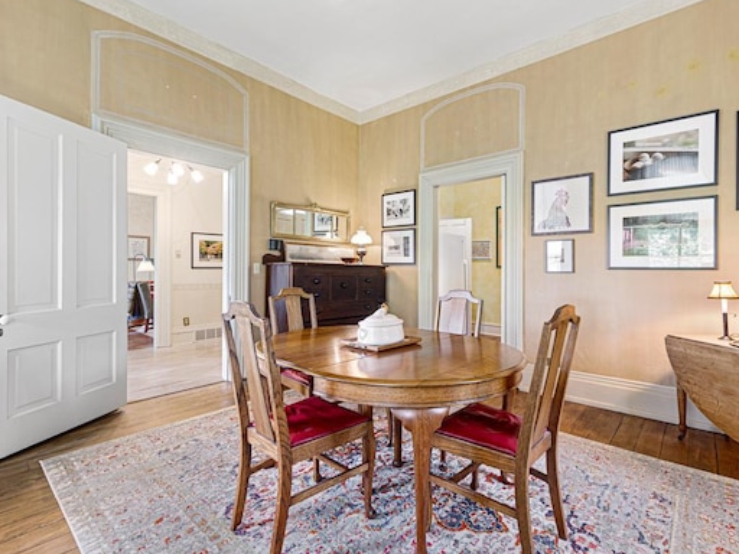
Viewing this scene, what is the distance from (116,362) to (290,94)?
3138mm

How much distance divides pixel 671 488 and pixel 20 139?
4.14 metres

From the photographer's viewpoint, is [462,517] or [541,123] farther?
[541,123]

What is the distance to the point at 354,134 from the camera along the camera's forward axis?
522 centimetres

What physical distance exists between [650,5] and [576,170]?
1.30 metres

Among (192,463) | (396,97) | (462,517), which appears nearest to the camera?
(462,517)

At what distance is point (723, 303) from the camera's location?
251 centimetres

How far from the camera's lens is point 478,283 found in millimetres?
6716

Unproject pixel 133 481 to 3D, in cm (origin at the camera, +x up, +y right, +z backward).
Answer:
(-108, -124, -225)

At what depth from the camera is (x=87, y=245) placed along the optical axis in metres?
2.97

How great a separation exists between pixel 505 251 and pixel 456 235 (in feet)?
9.43

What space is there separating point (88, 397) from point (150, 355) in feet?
8.09

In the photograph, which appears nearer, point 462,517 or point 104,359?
point 462,517

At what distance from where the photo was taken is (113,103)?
10.7ft

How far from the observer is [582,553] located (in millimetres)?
1591

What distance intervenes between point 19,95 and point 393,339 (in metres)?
3.00

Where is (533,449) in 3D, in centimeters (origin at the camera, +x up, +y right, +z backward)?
(-67, 64, -156)

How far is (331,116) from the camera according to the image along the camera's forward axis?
4.94 metres

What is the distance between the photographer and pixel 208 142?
12.6 ft

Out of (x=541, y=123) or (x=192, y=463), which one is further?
(x=541, y=123)

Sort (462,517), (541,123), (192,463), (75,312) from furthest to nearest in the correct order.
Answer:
(541,123) → (75,312) → (192,463) → (462,517)

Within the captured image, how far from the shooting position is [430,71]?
415 centimetres

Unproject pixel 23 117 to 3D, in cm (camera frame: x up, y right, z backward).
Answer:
(95, -205, -255)
